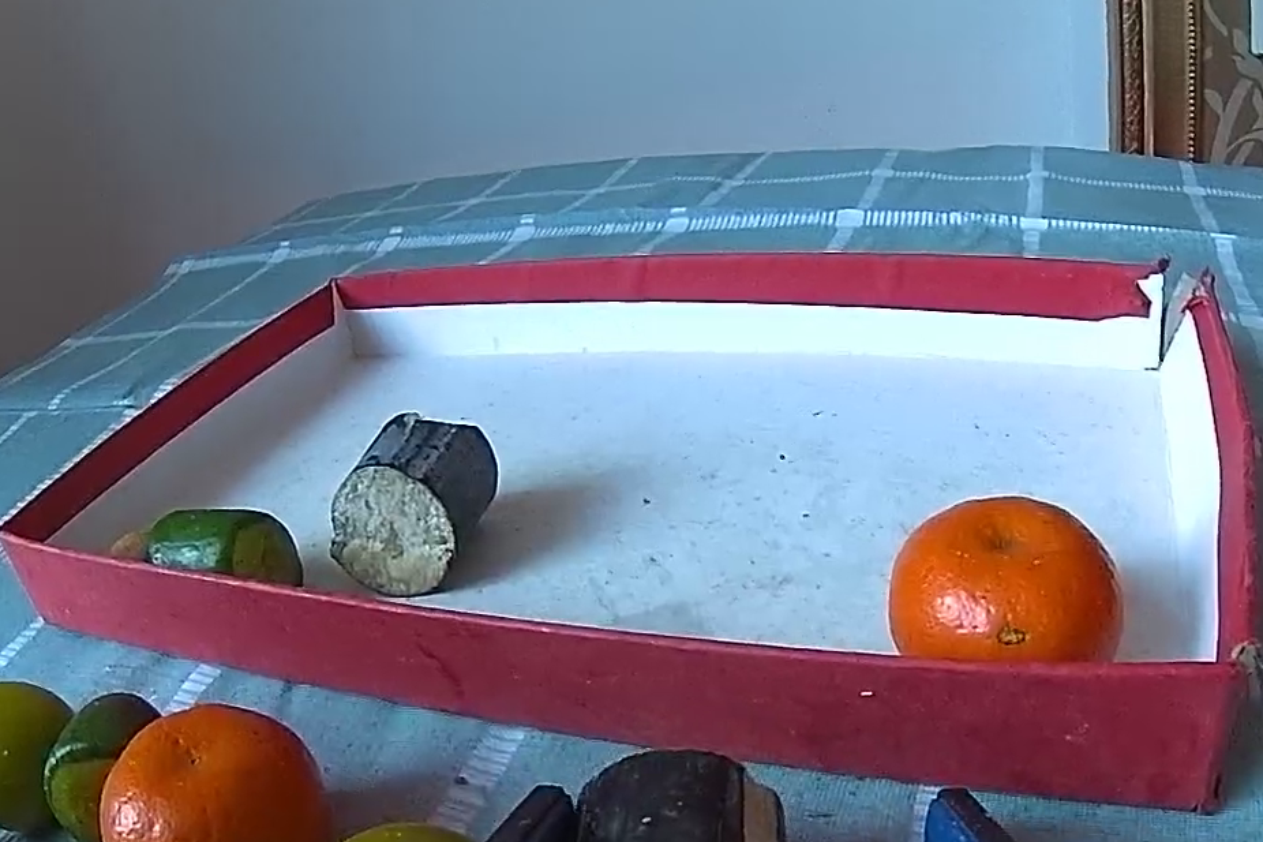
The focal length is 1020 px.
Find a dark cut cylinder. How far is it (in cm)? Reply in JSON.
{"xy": [416, 491], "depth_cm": 23.5}
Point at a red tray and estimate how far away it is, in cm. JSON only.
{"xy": [643, 590], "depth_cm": 24.4}
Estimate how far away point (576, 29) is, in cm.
79.0
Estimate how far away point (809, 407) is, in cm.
30.9
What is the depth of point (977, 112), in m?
0.817
